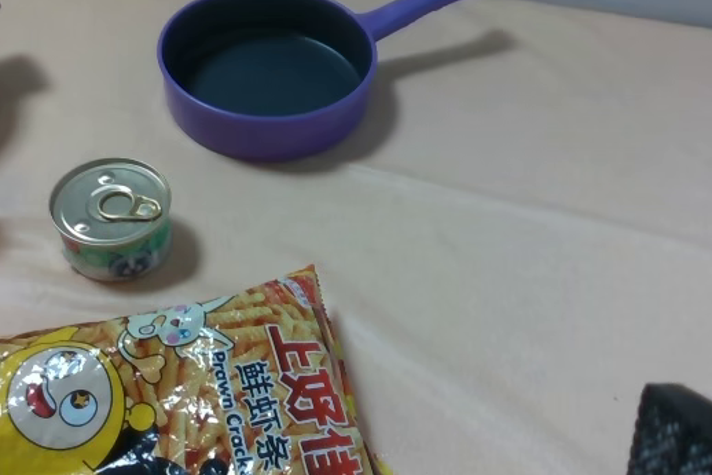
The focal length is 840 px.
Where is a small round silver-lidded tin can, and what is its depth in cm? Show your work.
Position in the image: (110, 204)
Endpoints: (108, 158), (112, 279)
Apparent size = √((112 − 108)² + (279 − 158)²) = 121 px
Physical size ≈ 7.0 cm
Depth = focal length × physical size ÷ apparent size = 840 × 7.0 ÷ 121 = 48.6 cm
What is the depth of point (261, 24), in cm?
59.2
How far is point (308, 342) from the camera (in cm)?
37.5
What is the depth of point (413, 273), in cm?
47.0
